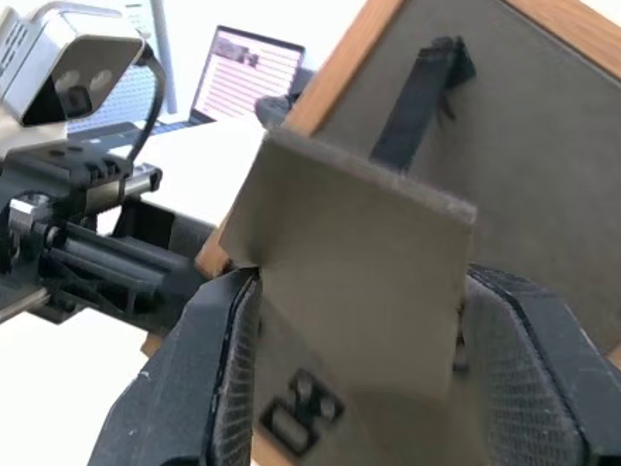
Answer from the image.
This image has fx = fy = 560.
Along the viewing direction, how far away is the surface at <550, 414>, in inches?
Somewhere near 2.5 in.

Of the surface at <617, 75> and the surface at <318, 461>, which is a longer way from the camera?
That would be the surface at <318, 461>.

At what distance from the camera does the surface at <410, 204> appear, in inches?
The camera is 3.4 in from the surface at <410, 204>.

